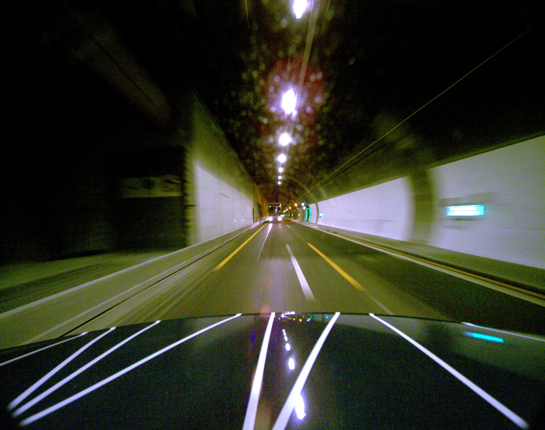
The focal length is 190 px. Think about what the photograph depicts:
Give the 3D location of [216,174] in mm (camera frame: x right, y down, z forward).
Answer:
(-3767, -2812, 12589)

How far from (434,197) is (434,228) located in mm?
1189

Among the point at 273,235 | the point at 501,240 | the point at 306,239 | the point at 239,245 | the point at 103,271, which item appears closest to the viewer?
the point at 501,240

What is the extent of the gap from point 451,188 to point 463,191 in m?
0.42

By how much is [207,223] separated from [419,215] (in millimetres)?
10147

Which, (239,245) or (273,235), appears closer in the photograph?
(239,245)

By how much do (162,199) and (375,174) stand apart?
1128 cm

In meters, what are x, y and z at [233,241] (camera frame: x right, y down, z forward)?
(-2.60, 1.60, 12.58)

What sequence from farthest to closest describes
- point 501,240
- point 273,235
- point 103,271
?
point 273,235
point 103,271
point 501,240

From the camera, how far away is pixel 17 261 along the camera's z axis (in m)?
7.72

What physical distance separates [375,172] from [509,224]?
20.3ft

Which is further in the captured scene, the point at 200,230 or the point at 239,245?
the point at 239,245

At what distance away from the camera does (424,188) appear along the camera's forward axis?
7777 mm

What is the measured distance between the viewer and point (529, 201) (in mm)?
4622

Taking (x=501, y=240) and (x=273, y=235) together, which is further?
(x=273, y=235)

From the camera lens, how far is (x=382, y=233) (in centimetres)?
1072

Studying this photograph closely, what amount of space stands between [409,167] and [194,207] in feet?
31.8

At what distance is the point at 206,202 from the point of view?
10.5 m

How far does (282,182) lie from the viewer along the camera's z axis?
33.0 m

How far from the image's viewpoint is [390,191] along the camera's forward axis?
10.0 m

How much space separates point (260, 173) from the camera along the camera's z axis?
29.7m

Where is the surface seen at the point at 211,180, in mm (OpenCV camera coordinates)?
(-3738, -2194, 11513)

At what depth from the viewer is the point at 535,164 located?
4.45 meters
